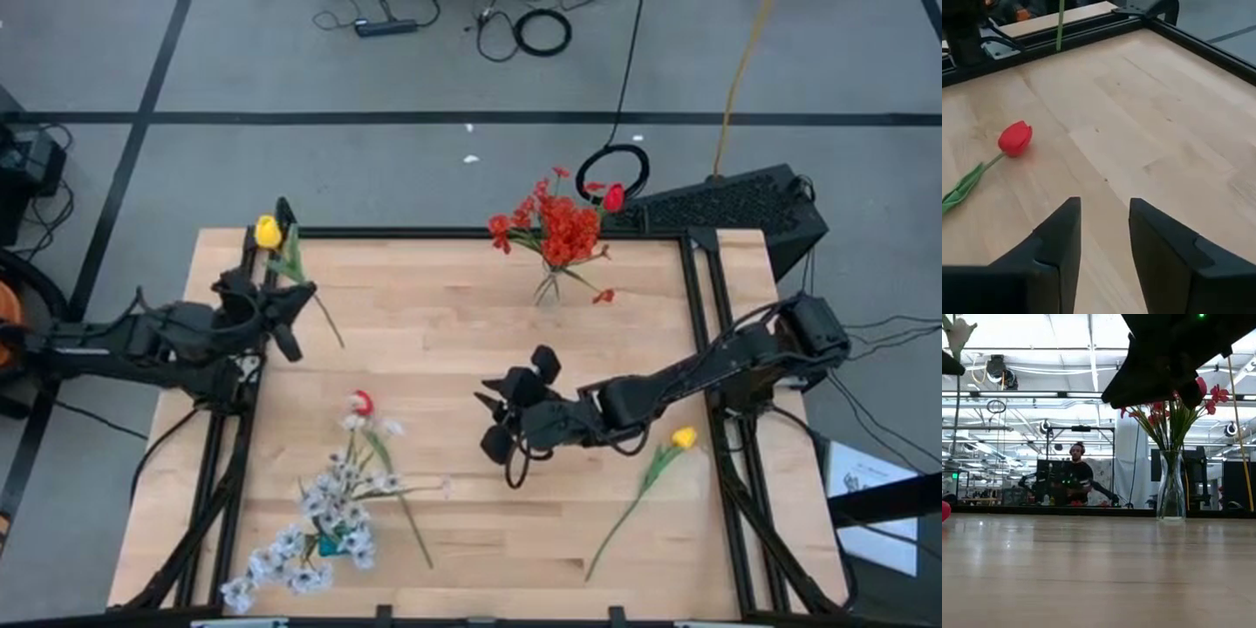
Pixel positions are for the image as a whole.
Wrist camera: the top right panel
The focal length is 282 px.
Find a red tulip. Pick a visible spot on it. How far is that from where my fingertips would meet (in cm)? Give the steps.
Where the fingertips would meet: at (1107, 206), depth ≈ 10.9 cm
Red tulip: at (1015, 138), depth ≈ 33.4 cm
Ahead = object depth - fingertip depth = 33.4 - 10.9 = 22.5 cm
Right of the fingertips ≈ -8.7 cm
Down from the fingertips ≈ -4.3 cm
Straight-line distance = √(ahead² + right² + down²) = √(22.5² + (-8.7)² + (-4.3)²) = 24.5 cm
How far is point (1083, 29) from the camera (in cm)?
57.4
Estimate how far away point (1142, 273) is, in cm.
8.7
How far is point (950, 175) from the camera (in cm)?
33.2
